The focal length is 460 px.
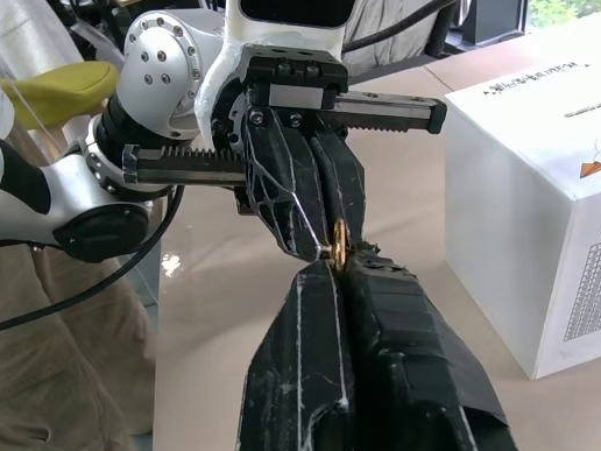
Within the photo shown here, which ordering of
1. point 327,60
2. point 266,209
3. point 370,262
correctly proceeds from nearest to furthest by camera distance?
point 370,262 < point 266,209 < point 327,60

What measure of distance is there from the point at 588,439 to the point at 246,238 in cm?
28.9

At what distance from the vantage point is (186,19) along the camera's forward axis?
10.11 inches

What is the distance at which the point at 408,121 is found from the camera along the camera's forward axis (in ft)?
0.670

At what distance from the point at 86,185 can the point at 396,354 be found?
30.1 cm

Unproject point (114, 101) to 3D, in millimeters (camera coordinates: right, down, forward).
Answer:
(-118, -79, 291)

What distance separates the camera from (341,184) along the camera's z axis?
0.130 m

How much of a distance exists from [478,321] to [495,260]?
5.1cm

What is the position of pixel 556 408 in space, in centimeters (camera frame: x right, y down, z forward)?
(14.5, 10.4, 25.8)

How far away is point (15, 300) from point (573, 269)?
0.571m

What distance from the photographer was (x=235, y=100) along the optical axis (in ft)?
0.575

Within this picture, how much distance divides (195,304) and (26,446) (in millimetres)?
459

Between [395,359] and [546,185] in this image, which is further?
[546,185]

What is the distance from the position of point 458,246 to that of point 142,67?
244mm

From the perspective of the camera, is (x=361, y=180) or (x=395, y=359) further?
(x=361, y=180)

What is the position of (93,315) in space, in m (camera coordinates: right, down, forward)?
(-0.370, 0.160, 0.808)

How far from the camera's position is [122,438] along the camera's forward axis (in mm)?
760

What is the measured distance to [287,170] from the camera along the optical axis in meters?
0.131

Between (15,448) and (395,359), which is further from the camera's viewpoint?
(15,448)

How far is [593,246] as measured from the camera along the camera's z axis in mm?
226

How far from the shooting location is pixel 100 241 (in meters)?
0.325

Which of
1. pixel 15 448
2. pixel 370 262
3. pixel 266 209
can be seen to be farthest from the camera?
pixel 15 448

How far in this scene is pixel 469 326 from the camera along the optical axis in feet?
1.024
